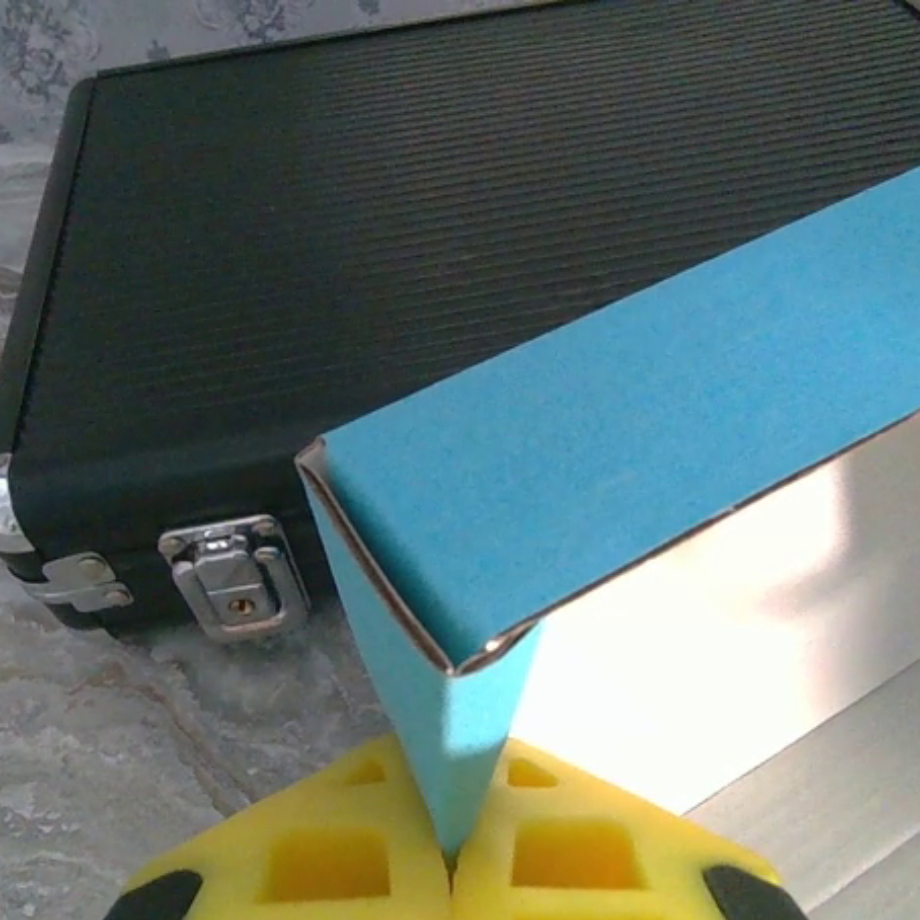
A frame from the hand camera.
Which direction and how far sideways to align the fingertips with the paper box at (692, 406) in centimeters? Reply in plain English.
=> Approximately 2.1 centimetres to the right.
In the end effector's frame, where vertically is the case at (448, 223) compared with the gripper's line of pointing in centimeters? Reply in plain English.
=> Should be 4.4 centimetres up.
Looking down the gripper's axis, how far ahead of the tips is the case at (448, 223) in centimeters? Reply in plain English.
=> 14.7 centimetres from the fingertips.
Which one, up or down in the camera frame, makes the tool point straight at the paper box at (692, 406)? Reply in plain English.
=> It has to go up to point at the paper box at (692, 406).
